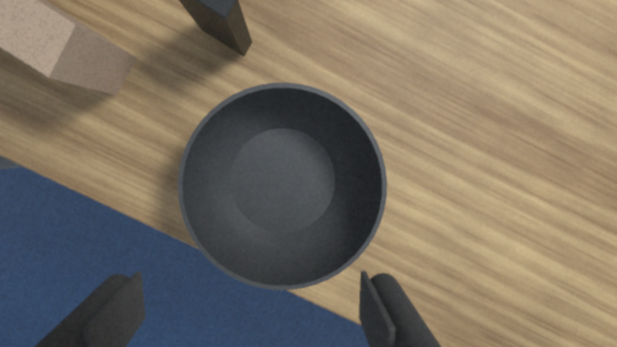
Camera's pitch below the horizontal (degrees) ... 84
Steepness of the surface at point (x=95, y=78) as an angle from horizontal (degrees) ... 90
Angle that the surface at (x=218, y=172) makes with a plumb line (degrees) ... 45
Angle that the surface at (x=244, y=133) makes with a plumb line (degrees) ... 48
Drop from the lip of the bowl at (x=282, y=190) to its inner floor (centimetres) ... 5
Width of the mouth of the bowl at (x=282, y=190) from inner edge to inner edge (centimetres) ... 12
